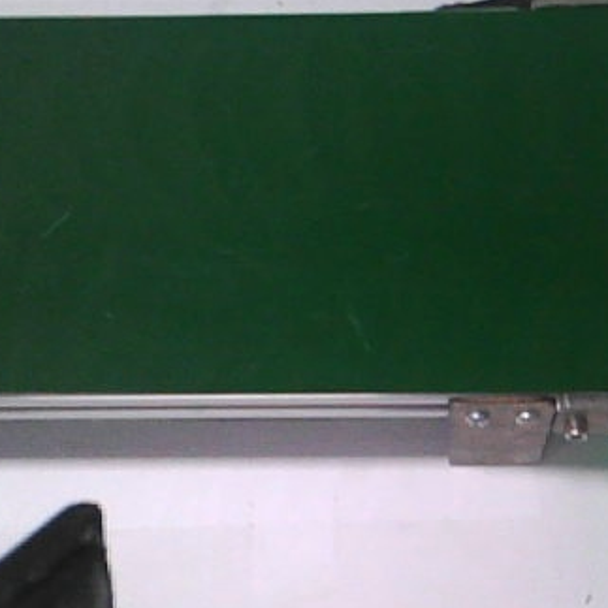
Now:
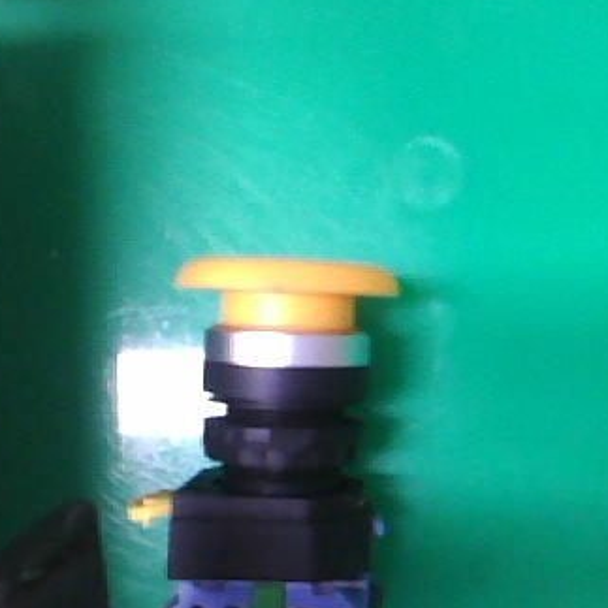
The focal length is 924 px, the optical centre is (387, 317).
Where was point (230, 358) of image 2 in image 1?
out of view
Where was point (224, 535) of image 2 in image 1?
out of view
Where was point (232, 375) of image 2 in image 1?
out of view
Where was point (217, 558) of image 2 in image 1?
out of view
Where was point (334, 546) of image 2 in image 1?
out of view
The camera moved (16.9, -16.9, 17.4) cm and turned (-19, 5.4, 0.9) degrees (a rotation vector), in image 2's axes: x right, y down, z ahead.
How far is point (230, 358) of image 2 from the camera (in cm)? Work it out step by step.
Same point in image 1: out of view, so can't triangulate
Depth by eye ≈ 16.0 cm
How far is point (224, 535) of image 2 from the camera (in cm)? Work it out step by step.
Same point in image 1: out of view, so can't triangulate
Depth by eye ≈ 15.7 cm
